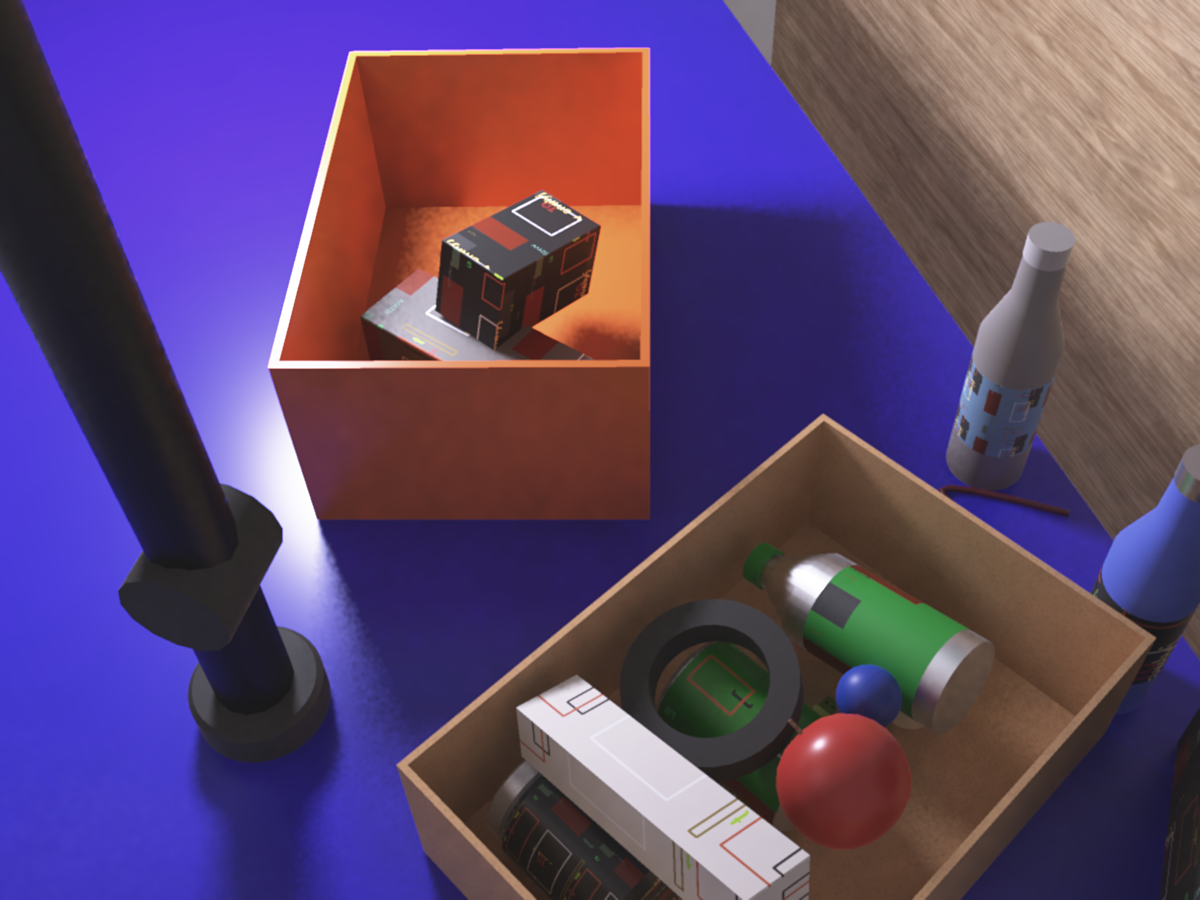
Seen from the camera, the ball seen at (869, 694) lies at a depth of 790 millimetres.
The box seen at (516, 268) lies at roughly 1001 millimetres from the camera.
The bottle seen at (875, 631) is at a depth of 827 millimetres.
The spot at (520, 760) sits 867 millimetres from the camera.
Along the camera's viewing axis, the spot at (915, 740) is 886 millimetres out.
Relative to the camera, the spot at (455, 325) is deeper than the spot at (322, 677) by 157 millimetres.
